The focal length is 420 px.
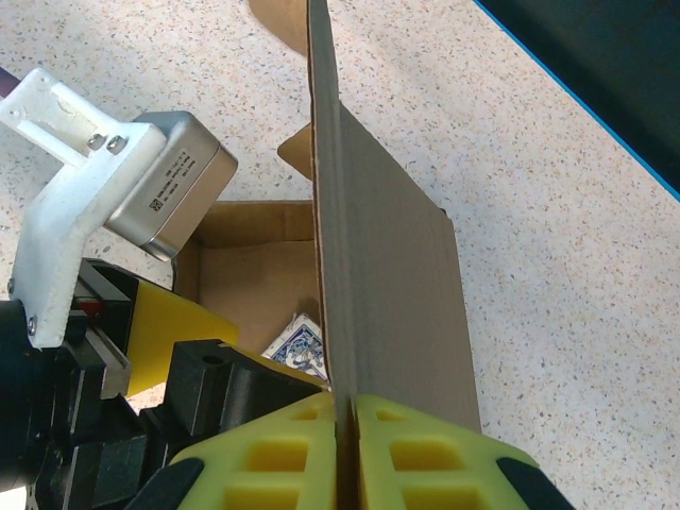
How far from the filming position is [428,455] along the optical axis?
71 mm

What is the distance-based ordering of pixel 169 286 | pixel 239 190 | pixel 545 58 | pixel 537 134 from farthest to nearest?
pixel 545 58, pixel 537 134, pixel 239 190, pixel 169 286

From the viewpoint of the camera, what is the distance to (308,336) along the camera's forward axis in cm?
28.1

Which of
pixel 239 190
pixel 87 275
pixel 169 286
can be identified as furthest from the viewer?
pixel 239 190

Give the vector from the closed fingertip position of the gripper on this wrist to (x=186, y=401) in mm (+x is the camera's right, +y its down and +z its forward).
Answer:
(-46, 6, 25)

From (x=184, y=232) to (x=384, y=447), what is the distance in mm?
99

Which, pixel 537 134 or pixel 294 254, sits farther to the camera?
pixel 537 134

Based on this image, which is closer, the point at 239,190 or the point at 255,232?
the point at 255,232

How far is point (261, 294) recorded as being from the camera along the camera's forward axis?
0.296 m

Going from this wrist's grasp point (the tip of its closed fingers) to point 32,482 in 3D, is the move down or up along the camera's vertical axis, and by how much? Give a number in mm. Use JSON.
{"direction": "down", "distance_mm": 30}

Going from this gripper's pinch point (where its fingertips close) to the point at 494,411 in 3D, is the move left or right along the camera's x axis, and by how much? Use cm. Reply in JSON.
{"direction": "right", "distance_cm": 11.1}

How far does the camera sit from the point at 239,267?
300mm

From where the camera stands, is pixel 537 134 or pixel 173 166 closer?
pixel 173 166

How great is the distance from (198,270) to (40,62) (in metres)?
0.208

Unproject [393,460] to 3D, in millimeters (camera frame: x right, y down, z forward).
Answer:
(8, 33, 67)

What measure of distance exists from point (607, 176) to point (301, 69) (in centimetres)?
29.2

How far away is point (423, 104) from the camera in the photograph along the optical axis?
0.365m

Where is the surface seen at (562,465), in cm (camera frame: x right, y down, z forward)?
(16.2, 15.1, 30.1)

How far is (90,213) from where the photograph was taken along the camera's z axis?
0.115 m

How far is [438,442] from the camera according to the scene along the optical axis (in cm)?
7.0

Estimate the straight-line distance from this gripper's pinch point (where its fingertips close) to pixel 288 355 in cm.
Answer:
18.9

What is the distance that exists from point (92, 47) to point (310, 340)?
0.951 feet

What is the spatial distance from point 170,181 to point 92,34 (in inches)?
11.66

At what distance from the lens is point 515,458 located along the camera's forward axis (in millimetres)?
63

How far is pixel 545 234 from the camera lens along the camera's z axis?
1.149ft

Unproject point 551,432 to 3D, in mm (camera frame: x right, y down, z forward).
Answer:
(156, 129, 306)

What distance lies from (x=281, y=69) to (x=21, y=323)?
11.65 inches
